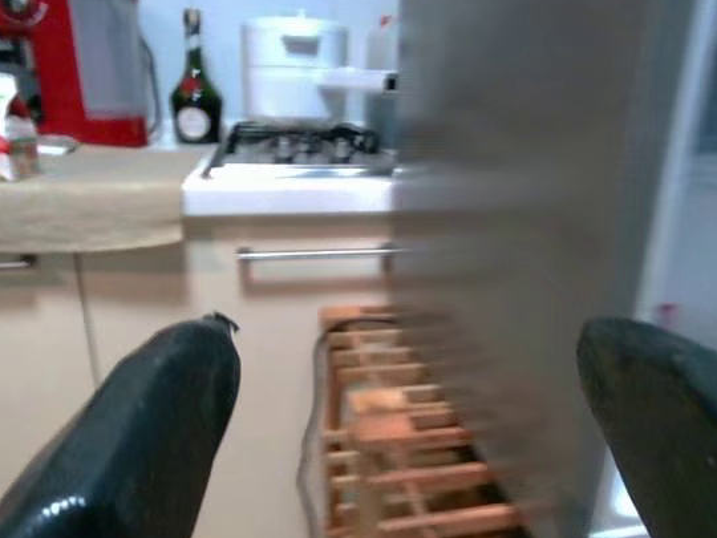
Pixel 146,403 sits 67 mm from the camera.
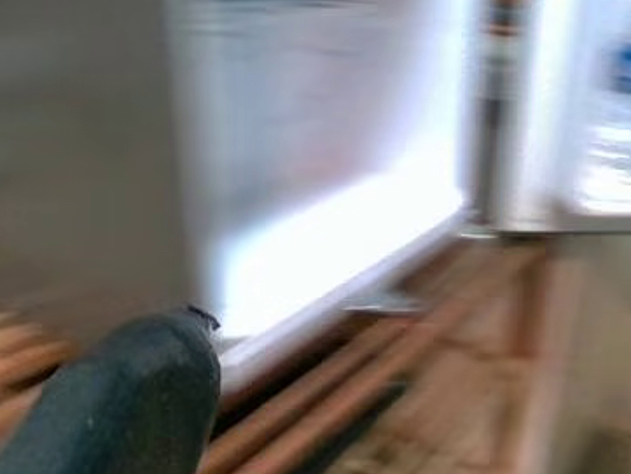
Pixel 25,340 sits 528 mm from the camera.
